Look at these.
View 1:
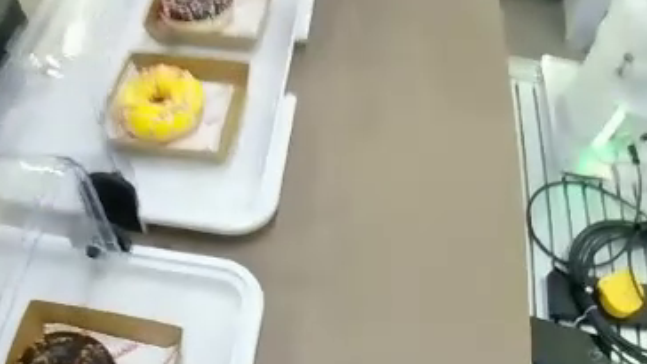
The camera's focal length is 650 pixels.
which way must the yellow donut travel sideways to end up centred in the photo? right
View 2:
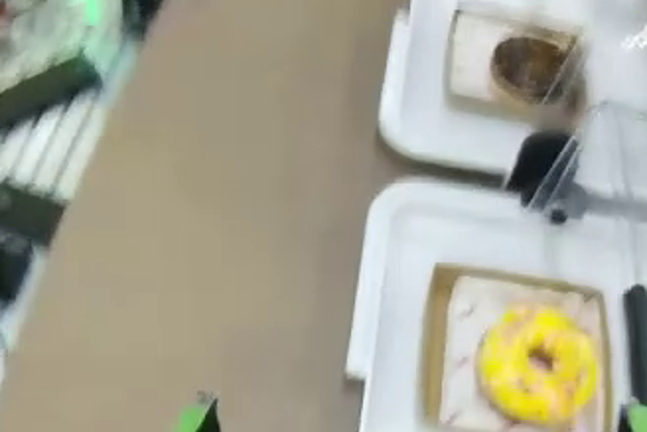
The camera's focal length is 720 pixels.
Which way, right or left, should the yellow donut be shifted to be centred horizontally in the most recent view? left
